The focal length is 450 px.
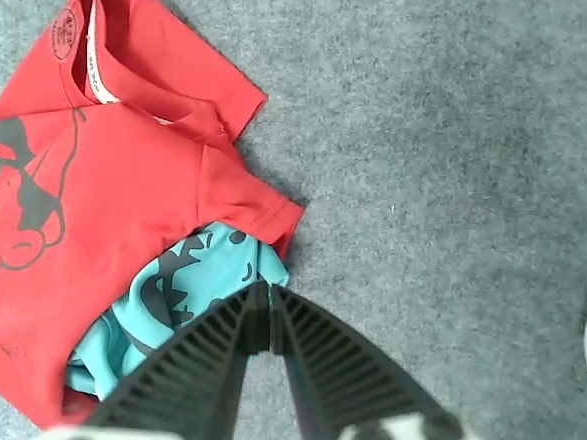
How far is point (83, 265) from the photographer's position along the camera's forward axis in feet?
0.778

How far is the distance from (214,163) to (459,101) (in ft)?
0.485

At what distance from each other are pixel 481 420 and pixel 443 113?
0.598 ft

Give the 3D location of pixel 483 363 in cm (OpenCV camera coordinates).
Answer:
(11.2, 8.4, 26.6)

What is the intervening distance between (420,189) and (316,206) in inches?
2.48

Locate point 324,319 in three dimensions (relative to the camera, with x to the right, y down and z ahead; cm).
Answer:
(0.8, 2.5, 11.4)

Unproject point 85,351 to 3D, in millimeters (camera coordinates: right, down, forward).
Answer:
(-102, 64, 223)

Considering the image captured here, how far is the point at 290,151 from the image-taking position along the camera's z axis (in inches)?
10.93

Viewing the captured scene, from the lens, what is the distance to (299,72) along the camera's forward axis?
10.90 inches

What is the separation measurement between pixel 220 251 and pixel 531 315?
183 mm

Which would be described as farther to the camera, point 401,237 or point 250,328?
point 401,237

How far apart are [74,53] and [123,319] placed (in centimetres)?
16.6

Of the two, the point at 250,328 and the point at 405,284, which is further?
the point at 405,284

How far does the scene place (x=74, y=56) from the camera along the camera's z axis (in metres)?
0.275

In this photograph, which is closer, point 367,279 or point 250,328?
point 250,328

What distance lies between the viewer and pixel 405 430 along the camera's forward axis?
76 millimetres

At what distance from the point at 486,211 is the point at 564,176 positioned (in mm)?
47

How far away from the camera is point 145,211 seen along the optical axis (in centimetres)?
24.2

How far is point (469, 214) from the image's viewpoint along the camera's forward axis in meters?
0.266

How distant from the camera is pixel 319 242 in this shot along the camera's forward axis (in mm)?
276

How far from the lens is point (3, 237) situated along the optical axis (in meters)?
0.257
